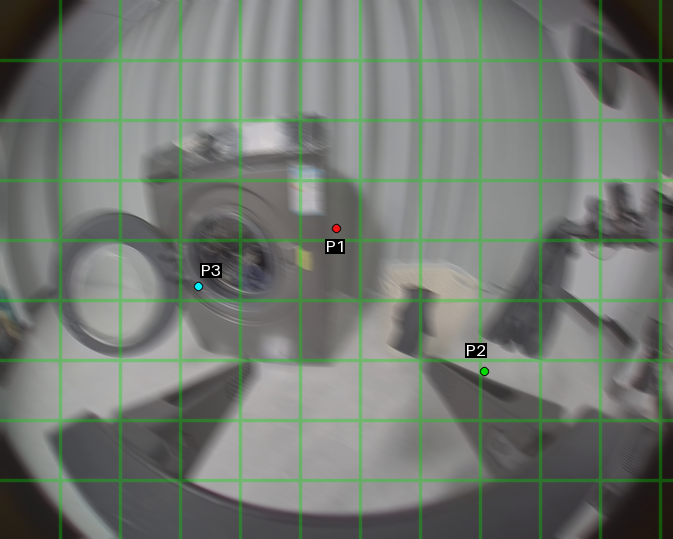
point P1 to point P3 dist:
728 mm
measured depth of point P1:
1005 mm
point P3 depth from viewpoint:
548 mm
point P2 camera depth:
600 mm
